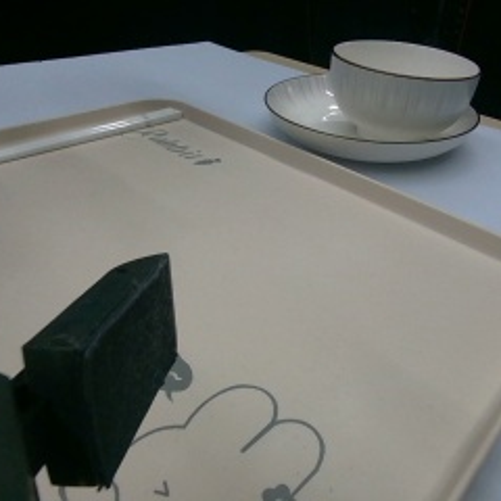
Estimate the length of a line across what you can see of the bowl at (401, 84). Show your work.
Physical span ≈ 10.4 cm
Edges: (332, 89), (474, 89)
Span in the image = 474 - 332 = 142 px
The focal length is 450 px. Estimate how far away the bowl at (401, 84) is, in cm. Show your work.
Depth = focal length * physical span / span in the image = 450 * 10.4 / 142 = 33.0 cm
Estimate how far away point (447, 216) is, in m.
0.271
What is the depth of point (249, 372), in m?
0.183
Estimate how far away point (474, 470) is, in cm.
14.3
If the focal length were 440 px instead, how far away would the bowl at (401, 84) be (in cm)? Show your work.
Depth = focal length * physical span / span in the image = 440 * 10.4 / 142 = 32.2 cm
